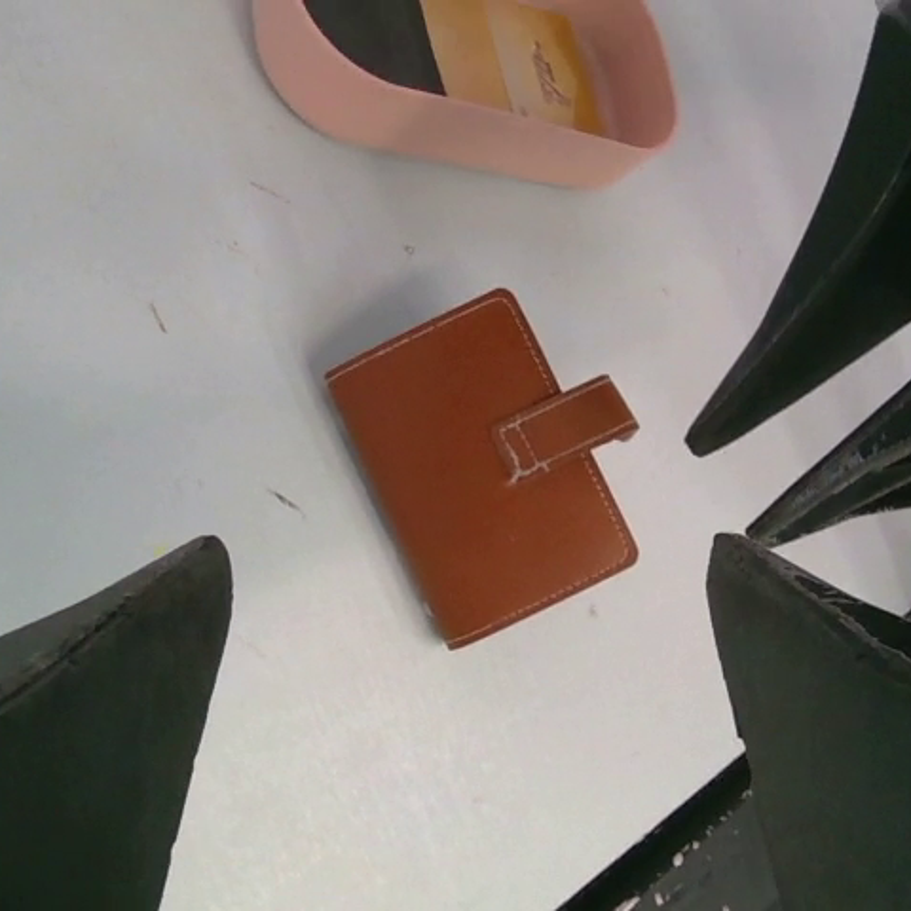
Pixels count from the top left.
Before I do anything, I need to know how wide the wallet @ 475,441 is.
about 9.0 cm
In this picture, how far from the camera is the wallet @ 475,441?
about 27.5 cm
